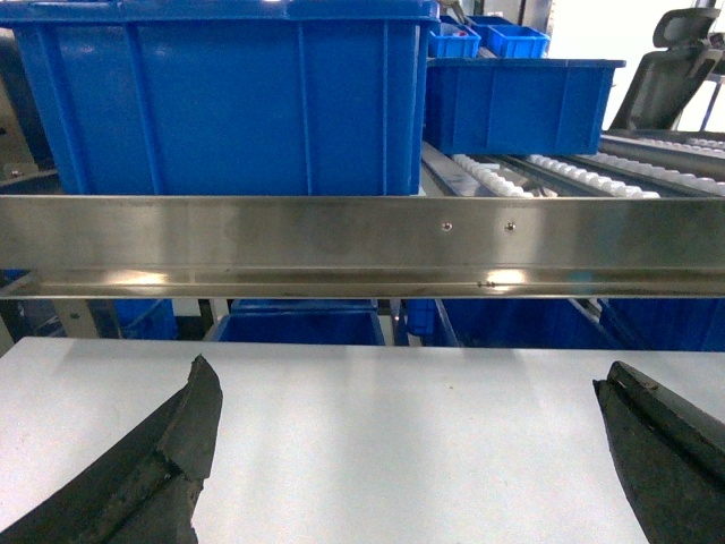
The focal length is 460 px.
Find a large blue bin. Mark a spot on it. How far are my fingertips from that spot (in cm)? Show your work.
Where the fingertips would meet: pixel (413, 385), depth ~ 10.0 cm
Large blue bin: pixel (189, 96), depth ~ 37.4 cm
Ahead = object depth - fingertip depth = 37.4 - 10.0 = 27.4 cm
Right of the fingertips ~ -16.1 cm
Down from the fingertips ~ -17.6 cm
Distance = sqrt(ahead**2 + right**2 + down**2) = sqrt(27.4**2 + (-16.1)**2 + (-17.6)**2) = 36.3 cm
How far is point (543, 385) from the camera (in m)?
0.471
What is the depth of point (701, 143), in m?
1.271
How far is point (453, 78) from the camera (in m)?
0.841
